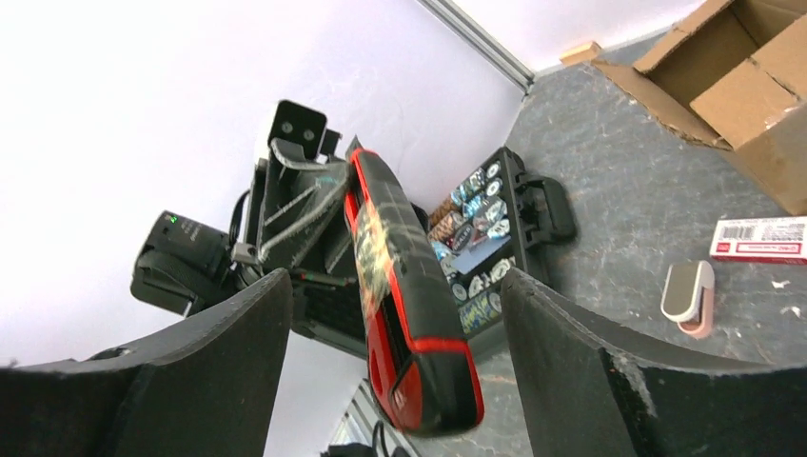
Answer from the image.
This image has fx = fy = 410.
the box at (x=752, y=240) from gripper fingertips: 37 cm
